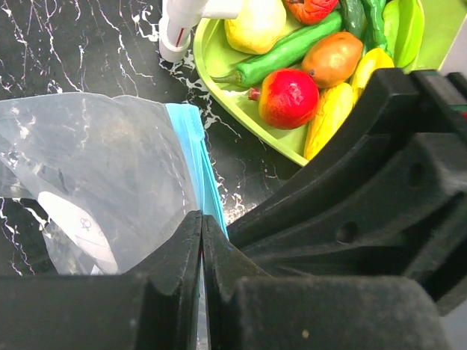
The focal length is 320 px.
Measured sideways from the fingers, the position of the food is 10 centimeters to the right.
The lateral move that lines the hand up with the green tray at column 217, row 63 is 2 centimeters to the right.
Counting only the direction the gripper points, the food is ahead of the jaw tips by 23 centimeters.
